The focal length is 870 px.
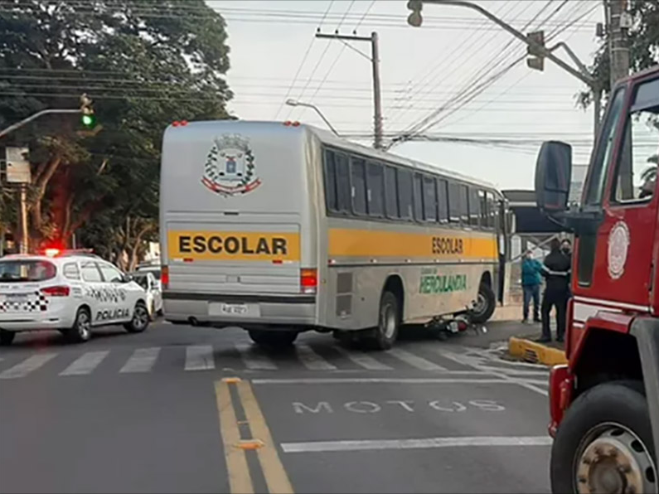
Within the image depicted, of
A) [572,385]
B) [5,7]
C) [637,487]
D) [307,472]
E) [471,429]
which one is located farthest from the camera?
[5,7]

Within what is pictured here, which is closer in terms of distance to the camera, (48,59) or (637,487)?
(637,487)

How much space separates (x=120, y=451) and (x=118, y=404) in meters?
2.26

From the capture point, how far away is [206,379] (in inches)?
432

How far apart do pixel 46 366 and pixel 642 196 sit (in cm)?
1020

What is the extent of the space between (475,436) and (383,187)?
25.3ft

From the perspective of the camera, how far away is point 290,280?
12.3 metres

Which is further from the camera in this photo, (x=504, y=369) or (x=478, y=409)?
(x=504, y=369)

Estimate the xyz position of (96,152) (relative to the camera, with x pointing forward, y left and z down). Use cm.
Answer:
(3566, 956, -386)

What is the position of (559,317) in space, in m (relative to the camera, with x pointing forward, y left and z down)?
(14.88, -3.93, 1.20)

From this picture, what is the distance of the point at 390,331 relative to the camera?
1518 cm

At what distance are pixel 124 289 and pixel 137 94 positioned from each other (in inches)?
726

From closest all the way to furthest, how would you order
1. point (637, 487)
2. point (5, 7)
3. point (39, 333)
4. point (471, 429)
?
point (637, 487) → point (471, 429) → point (39, 333) → point (5, 7)

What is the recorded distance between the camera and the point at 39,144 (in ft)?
107

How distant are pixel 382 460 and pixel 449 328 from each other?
37.9ft

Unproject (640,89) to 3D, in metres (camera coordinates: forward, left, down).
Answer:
(4.80, -1.72, -0.87)

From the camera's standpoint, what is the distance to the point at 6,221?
3335 cm

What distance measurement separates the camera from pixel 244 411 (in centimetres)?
873

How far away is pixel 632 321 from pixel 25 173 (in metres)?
28.1

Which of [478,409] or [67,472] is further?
[478,409]

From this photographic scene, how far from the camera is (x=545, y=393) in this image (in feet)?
33.2

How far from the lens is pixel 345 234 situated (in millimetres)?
13258

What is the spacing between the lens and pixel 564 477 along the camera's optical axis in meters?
4.95
